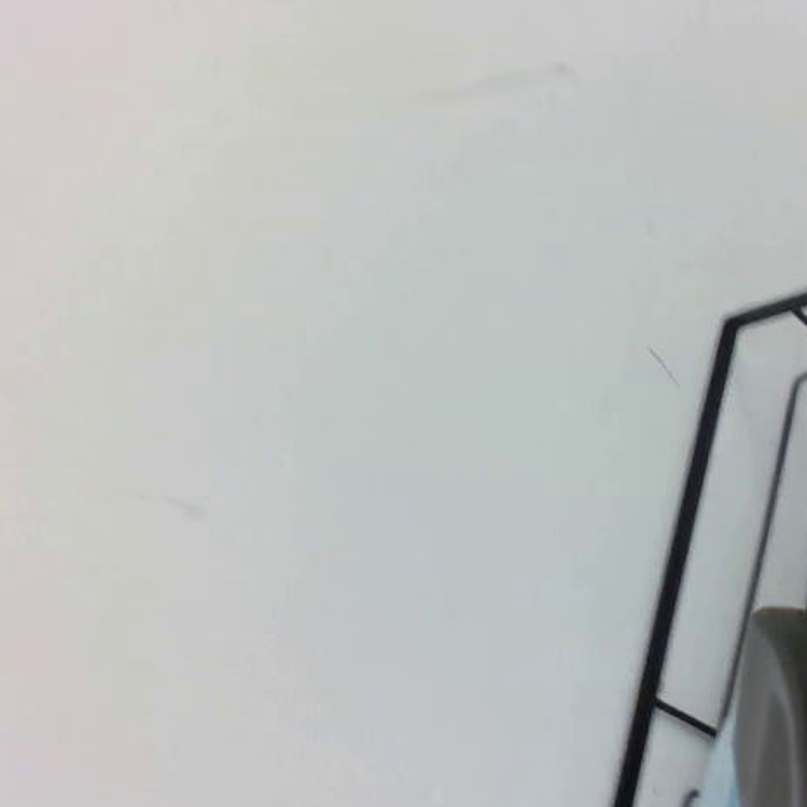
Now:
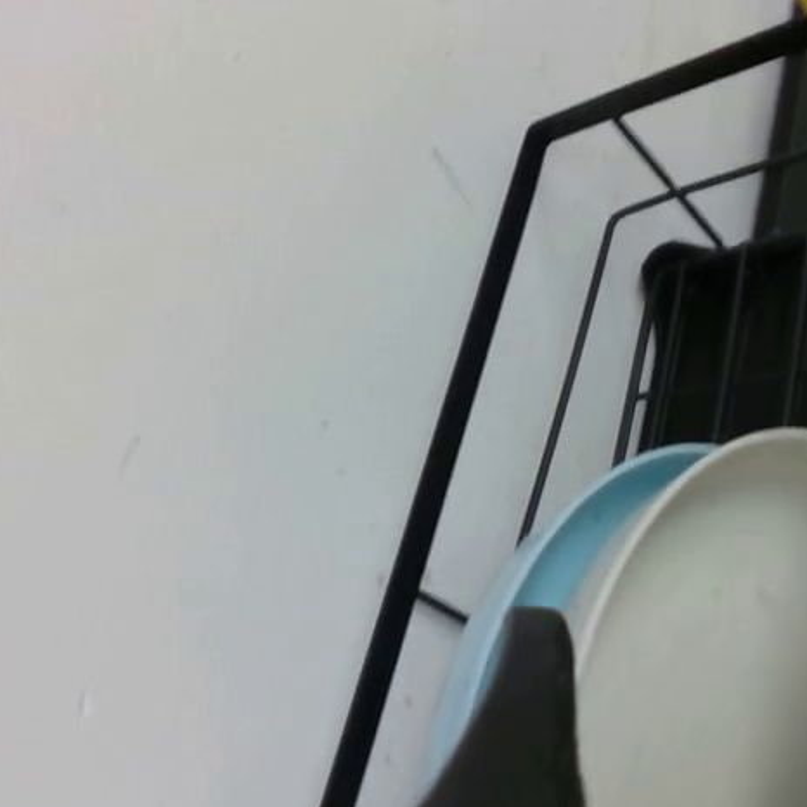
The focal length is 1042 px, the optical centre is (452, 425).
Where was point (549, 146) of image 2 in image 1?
[740, 329]
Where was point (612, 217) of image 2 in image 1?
[796, 379]
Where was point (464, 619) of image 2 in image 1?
[695, 723]
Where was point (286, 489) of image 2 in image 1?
[555, 625]
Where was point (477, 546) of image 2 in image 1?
[700, 662]
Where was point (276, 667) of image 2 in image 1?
[556, 763]
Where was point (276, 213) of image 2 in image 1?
[538, 419]
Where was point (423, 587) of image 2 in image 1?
[660, 697]
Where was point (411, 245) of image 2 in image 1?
[635, 427]
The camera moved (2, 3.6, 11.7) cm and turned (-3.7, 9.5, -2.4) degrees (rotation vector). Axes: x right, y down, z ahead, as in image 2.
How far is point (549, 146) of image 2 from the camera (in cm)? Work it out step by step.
Match in image 1: (740, 329)
Lens distortion: small
Corrected for the turn = (740, 329) rotated by (3.7, -9.5, 2.4) degrees = (567, 273)
Parallax in y = 273 − 146 = 127 px
Pixels from centre = 273 − 425 = -152 px
Depth = (focal length × move down − pixels from centre × move ahead) ÷ parallax = (1042 × 3.6 − (-152) × 11.7) ÷ 127 = (3751.2 − (-1778.4)) ÷ 127 = 5529.6 ÷ 127 = 43.5 cm
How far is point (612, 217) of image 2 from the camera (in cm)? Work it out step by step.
Match in image 1: (796, 379)
Lens distortion: small
Corrected for the turn = (796, 379) rotated by (3.7, -9.5, 2.4) degrees = (617, 325)
Parallax in y = 325 − 217 = 108 px
Pixels from centre = 325 − 425 = -100 px
Depth = (focal length × move down − pixels from centre × move ahead) ÷ parallax = (1042 × 3.6 − (-100) × 11.7) ÷ 108 = (3751.2 − (-1170)) ÷ 108 = 4921.2 ÷ 108 = 45.6 cm
